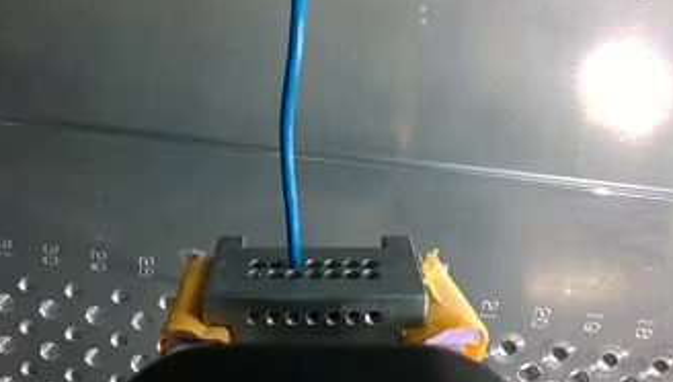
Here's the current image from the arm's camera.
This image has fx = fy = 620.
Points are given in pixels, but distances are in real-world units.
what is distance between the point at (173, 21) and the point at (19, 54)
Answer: About 6.1 centimetres
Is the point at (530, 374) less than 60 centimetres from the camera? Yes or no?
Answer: Yes
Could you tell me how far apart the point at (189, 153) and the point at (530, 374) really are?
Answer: About 16.3 centimetres
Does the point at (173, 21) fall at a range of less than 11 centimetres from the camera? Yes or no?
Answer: No
